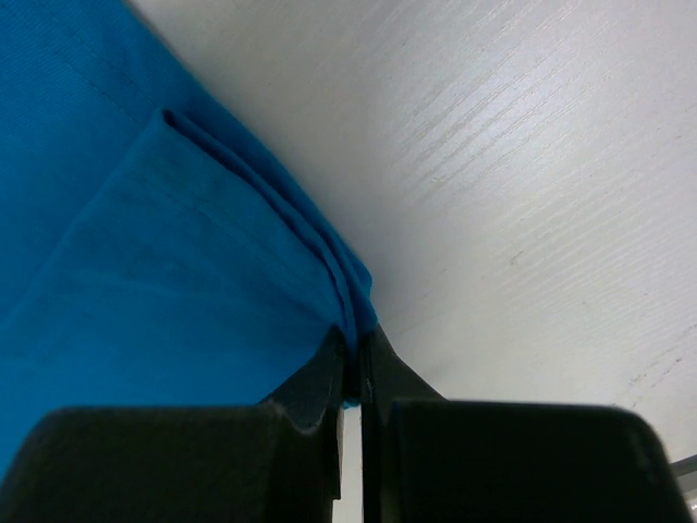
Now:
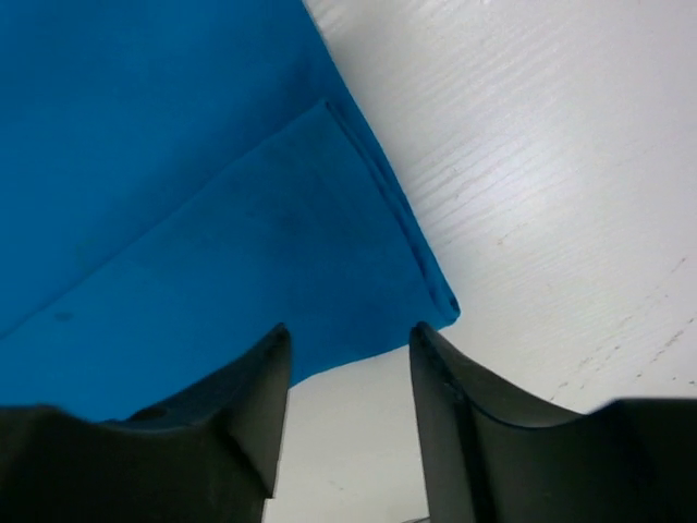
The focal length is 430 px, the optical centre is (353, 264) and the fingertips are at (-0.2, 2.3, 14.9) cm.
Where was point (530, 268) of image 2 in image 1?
[560, 286]
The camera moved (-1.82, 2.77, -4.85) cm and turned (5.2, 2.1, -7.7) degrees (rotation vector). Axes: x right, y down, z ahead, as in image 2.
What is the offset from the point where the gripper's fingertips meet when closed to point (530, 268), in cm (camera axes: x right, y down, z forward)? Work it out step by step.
Same point in image 1: (560, 286)
Lens distortion: small
With the camera's turn undone = (560, 286) rotated by (-5.2, -2.1, 7.7) degrees = (536, 351)
Disparity in y = 351 - 268 = 83 px
Pixels from centre = 351 - 264 = 87 px
Depth = (focal length * move down - pixels from centre * move ahead) / disparity = (430 * 2.77 - 87 * (-4.85)) / 83 = (1191.1 - (-421.95)) / 83 = 1613.05 / 83 = 19.4 cm
Right of the camera = (x - centre x) * depth / focal length = (530 - 353) * 19.4 / 430 = 8.0 cm
Down from the camera = (y - centre y) * depth / focal length = (268 - 264) * 19.4 / 430 = 0.2 cm
Offset = (right, down, depth) - fingertips = (8.0, 0.2, 19.4) - (-0.2, 2.3, 14.9) = (8.2, -2.1, 4.5) cm
Between the fingers? no
